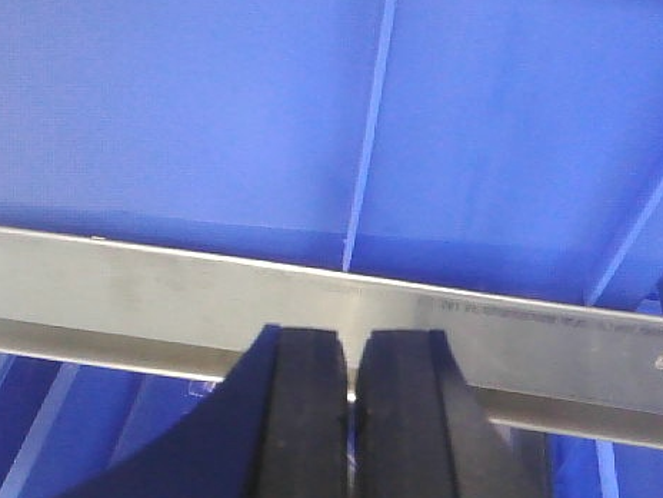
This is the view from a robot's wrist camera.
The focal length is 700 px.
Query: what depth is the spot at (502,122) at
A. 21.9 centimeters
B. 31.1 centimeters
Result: A. 21.9 centimeters
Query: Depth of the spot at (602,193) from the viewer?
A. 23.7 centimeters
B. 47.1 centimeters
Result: A. 23.7 centimeters
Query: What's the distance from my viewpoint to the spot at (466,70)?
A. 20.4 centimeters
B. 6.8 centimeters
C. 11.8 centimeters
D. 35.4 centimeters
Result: A. 20.4 centimeters
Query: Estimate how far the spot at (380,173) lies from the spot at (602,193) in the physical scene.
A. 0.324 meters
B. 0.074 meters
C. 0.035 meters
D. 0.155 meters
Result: B. 0.074 meters
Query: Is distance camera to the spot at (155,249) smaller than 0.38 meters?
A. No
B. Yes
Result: B. Yes
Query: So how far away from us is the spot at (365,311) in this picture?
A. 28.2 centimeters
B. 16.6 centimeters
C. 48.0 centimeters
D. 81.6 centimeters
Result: A. 28.2 centimeters
